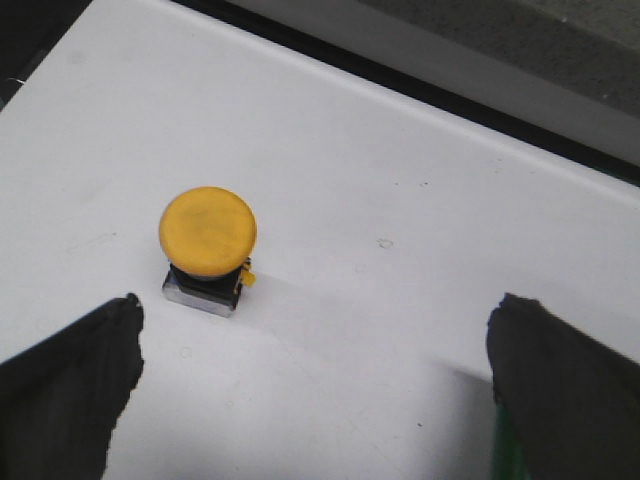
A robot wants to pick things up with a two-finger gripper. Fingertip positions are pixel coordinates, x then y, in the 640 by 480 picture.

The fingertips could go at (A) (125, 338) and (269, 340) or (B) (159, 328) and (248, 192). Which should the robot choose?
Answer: B

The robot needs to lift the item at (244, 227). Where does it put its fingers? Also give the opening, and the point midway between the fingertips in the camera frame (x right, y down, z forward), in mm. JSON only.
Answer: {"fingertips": [[138, 255], [275, 254]], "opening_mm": 59, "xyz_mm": [-50, 17, 221]}

